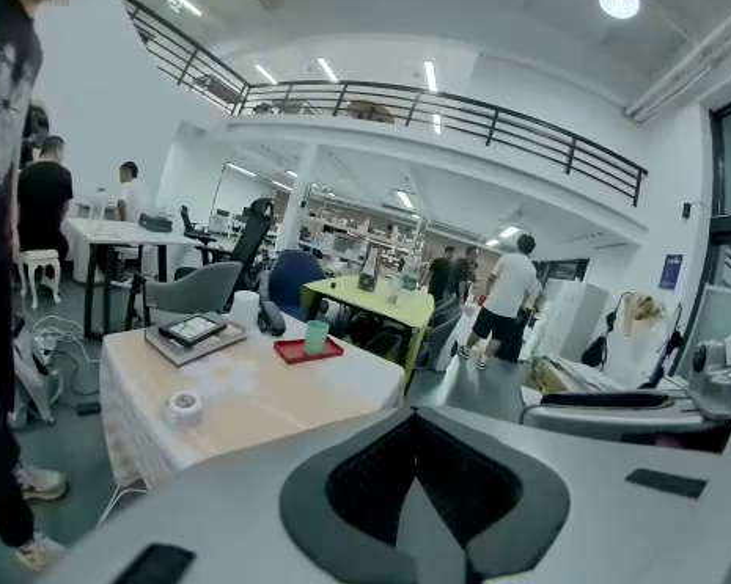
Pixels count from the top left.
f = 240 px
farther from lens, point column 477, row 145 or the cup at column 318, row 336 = point column 477, row 145
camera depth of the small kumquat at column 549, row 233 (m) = can't see any small kumquat
